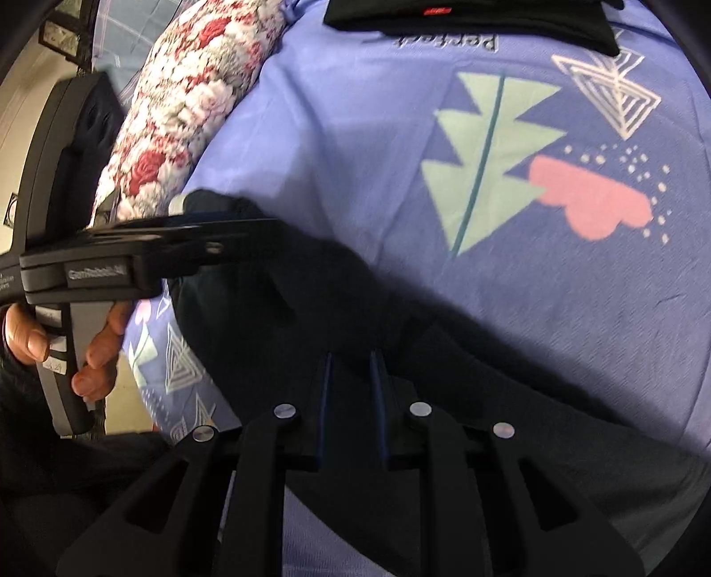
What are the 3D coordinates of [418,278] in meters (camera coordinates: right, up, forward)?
(0.033, 0.006, 0.135)

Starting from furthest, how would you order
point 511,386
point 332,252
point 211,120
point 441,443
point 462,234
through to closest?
point 211,120, point 332,252, point 462,234, point 511,386, point 441,443

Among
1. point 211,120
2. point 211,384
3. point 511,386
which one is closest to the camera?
point 511,386

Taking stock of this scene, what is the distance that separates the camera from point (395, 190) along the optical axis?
0.153m

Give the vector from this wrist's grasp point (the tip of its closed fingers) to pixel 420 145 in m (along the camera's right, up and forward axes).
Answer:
(0.042, 0.128, 0.021)

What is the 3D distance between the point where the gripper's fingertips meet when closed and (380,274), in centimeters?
5.1

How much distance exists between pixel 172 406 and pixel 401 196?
283mm

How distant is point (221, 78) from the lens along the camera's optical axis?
0.322 m

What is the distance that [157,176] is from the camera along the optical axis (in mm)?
335

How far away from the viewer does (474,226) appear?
123 millimetres

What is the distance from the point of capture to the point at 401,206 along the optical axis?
149 millimetres

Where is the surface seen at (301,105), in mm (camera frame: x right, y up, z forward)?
(-52, 193, 234)

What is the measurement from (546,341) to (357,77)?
0.838 ft

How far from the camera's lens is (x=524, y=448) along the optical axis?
55mm

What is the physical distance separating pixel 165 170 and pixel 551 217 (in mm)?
494

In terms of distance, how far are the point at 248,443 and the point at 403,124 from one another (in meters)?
0.194

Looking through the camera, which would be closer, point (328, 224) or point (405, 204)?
point (405, 204)

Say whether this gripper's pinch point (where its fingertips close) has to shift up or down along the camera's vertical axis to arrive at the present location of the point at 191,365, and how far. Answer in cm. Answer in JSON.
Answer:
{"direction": "down", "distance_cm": 3.4}

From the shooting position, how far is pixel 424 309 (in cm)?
13.1

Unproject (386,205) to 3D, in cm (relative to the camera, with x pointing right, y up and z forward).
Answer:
(2.0, 5.0, 15.4)

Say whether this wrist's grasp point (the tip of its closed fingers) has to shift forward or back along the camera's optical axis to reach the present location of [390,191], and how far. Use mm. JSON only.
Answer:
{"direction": "forward", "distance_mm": 26}

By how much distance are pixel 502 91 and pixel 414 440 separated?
7.84 inches

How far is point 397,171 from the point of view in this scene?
0.508ft

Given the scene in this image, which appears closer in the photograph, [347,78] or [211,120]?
[347,78]

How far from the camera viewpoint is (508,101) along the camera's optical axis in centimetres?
12.1

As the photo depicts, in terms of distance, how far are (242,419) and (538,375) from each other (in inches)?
7.06

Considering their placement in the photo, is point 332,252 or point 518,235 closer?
point 518,235
